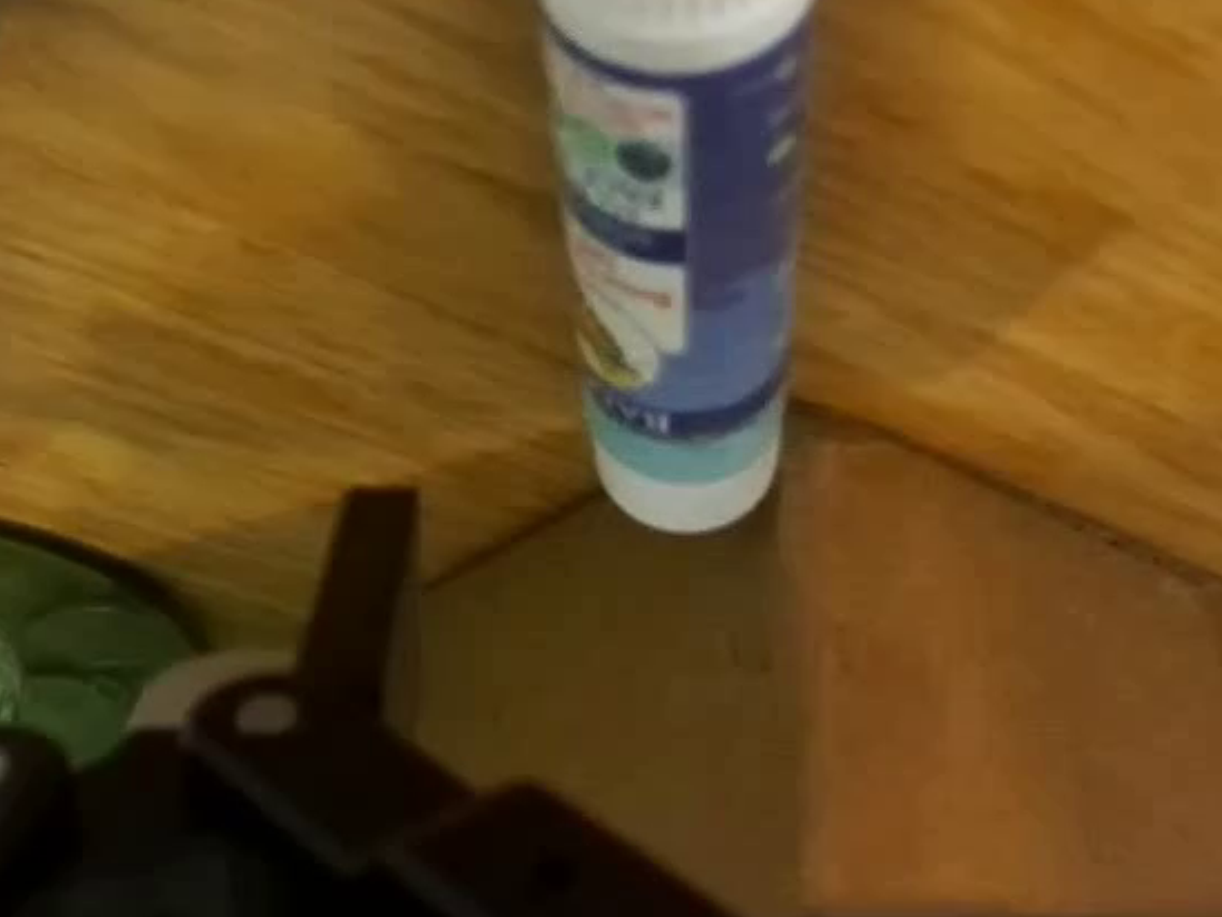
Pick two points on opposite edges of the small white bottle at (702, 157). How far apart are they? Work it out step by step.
True size ~ 2.0 cm
Edges: (558, 157), (801, 157)
Apparent size = 801 - 558 = 243 px
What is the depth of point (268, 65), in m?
0.167
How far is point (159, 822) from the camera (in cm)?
11.2
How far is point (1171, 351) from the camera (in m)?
0.199
